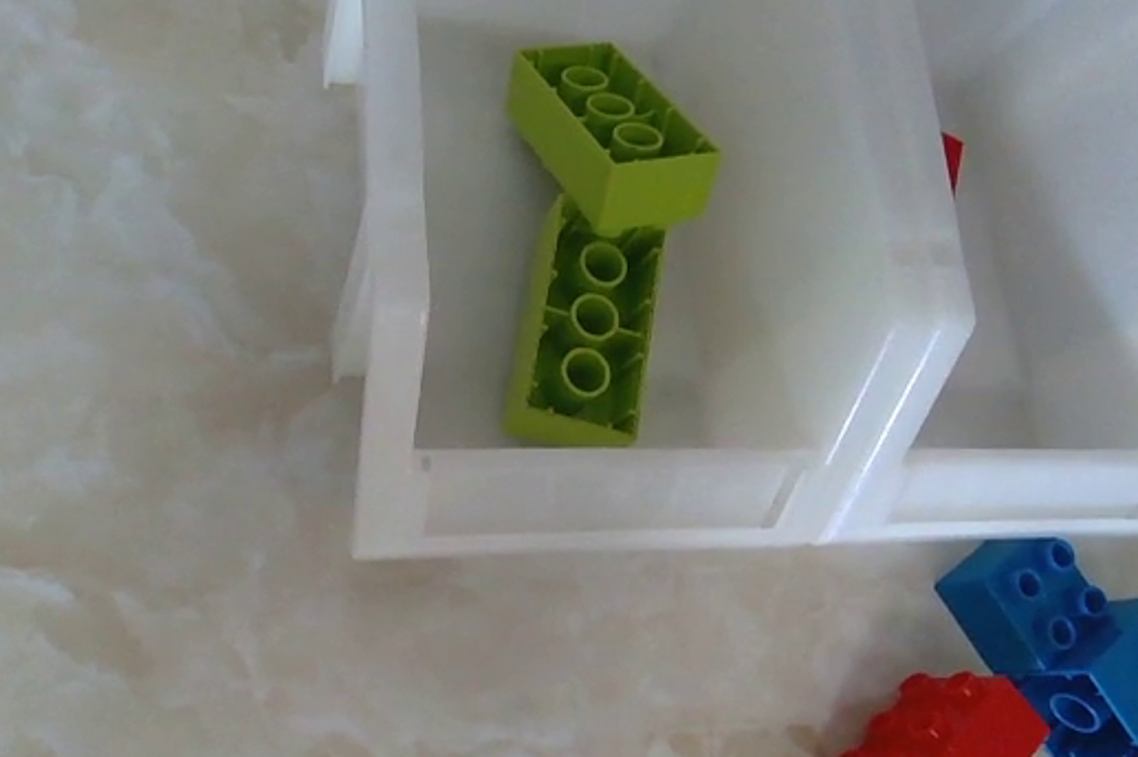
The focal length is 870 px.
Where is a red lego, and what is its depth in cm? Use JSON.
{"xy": [971, 725], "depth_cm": 22.1}
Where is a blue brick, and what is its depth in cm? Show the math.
Pixel: (1020, 597)
Opposite edges: (973, 646), (1080, 573)
Apparent size = √((1080 - 973)² + (646 - 573)²) = 130 px
True size ≈ 3.7 cm
Distance from the camera = focal length · true size / apparent size = 870 · 3.7 / 130 = 24.8 cm
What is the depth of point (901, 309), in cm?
18.5
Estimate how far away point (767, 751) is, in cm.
24.0
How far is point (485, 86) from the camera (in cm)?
26.2
